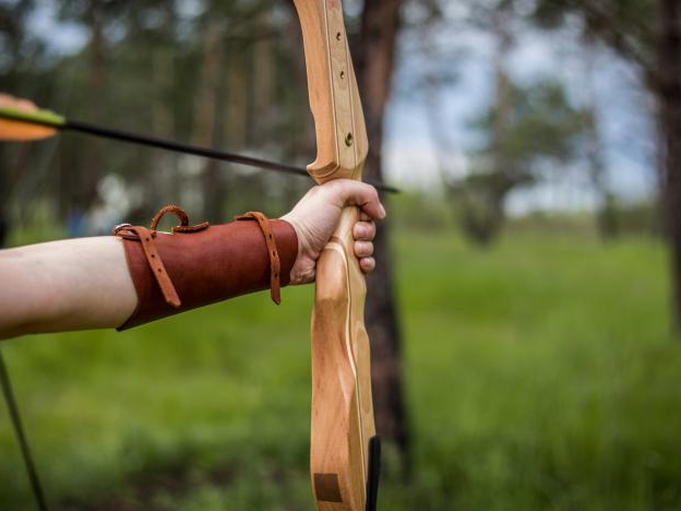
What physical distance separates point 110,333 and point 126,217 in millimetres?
1645

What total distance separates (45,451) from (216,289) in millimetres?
2937

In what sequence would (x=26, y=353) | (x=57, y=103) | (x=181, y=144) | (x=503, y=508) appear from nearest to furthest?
1. (x=181, y=144)
2. (x=503, y=508)
3. (x=26, y=353)
4. (x=57, y=103)

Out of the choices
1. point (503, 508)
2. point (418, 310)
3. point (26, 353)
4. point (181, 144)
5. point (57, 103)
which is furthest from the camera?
point (57, 103)

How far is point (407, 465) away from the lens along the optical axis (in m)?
3.27

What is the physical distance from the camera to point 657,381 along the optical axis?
4.23 metres

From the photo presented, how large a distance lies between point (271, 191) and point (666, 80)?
837 centimetres

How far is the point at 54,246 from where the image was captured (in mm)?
1002

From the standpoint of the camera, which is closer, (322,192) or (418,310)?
(322,192)

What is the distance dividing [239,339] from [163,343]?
0.74 meters

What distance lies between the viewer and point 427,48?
10.6m

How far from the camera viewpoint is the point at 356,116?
1329 millimetres

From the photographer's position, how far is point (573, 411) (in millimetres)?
3610

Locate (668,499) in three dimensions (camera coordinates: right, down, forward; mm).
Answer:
(1382, 1028, 2957)

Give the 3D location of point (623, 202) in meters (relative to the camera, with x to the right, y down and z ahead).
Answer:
(8.11, -1.52, 20.13)

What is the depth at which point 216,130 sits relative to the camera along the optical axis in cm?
1557

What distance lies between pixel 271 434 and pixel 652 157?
39.4 ft

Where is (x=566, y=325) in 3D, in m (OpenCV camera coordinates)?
(2.00, 0.62, 6.19)

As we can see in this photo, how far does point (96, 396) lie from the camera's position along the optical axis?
190 inches

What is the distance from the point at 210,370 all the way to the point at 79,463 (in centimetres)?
224

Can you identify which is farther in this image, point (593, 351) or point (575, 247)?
point (575, 247)

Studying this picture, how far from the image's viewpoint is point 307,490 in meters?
3.03
